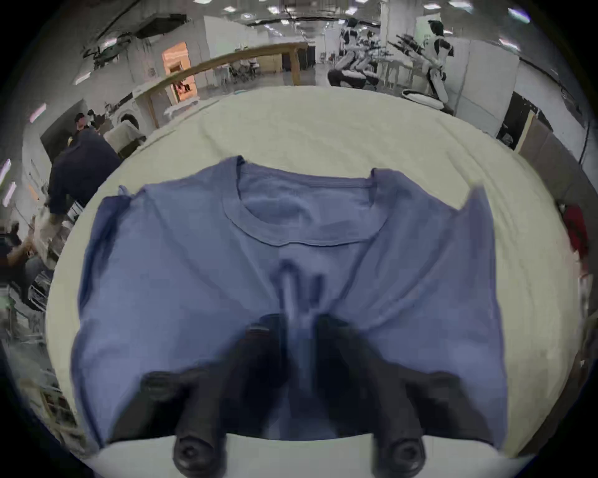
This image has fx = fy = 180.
closer to viewer the spot at (409, 110) vs the spot at (184, 274):
the spot at (184, 274)
3D distance between the spot at (409, 110) and the spot at (283, 142):
42.4 cm
the spot at (236, 132) camera depth:
27.7 cm
